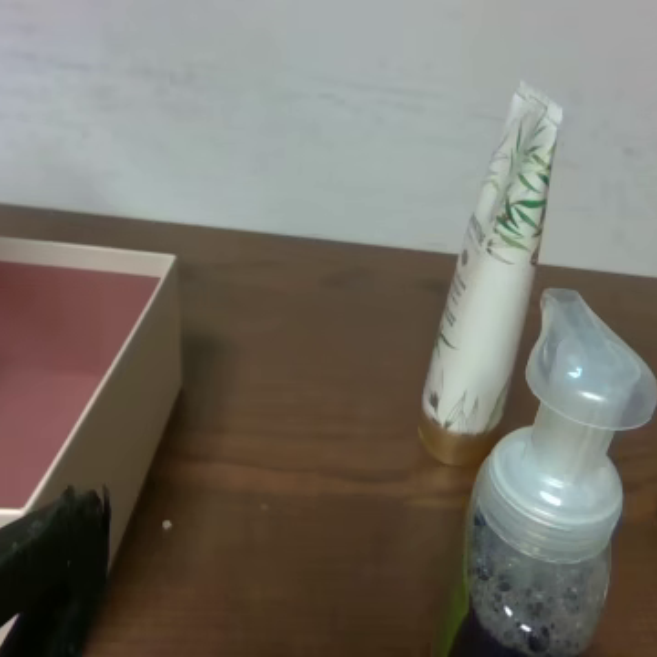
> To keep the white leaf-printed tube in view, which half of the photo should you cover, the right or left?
Left.
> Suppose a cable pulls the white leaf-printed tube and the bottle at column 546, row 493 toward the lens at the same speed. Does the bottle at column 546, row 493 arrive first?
Yes.
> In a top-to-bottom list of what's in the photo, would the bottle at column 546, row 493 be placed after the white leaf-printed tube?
Yes.
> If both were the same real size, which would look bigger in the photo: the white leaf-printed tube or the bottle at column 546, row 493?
The bottle.
